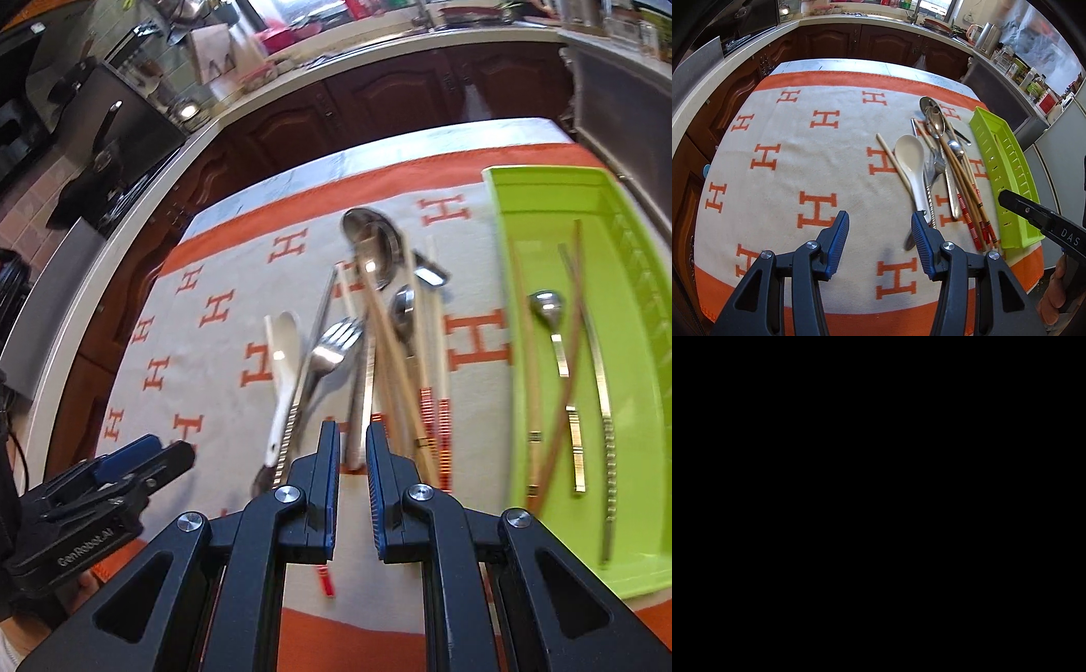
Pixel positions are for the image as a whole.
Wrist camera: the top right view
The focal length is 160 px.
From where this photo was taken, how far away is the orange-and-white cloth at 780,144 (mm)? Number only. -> 203
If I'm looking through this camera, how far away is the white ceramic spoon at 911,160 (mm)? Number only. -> 224
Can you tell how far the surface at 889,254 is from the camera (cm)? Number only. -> 16.3
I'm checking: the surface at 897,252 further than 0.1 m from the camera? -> Yep
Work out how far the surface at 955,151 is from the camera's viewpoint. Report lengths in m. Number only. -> 0.243
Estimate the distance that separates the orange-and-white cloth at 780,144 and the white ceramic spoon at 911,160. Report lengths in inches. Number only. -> 7.8
